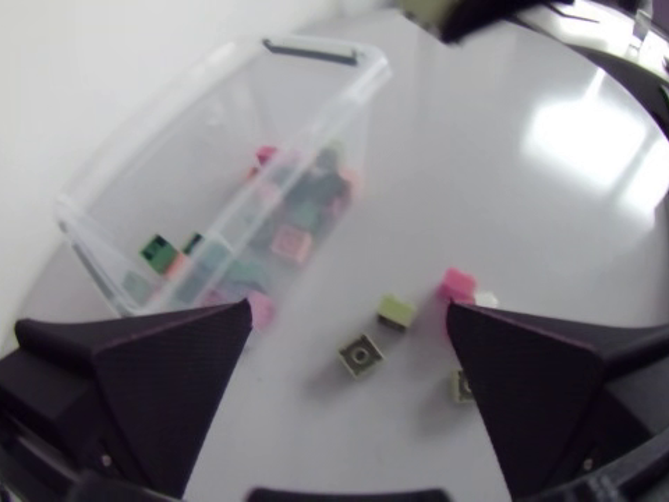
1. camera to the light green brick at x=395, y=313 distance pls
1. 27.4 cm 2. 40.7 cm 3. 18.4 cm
1. 27.4 cm
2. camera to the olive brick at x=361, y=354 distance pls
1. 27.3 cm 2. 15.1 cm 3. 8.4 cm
1. 27.3 cm
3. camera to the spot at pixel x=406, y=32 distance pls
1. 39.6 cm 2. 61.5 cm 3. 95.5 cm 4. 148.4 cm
2. 61.5 cm
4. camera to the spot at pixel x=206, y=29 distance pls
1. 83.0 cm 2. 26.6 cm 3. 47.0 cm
3. 47.0 cm
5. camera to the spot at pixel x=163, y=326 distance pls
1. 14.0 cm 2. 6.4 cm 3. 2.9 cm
2. 6.4 cm
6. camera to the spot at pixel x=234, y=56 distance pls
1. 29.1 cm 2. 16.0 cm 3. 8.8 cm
1. 29.1 cm
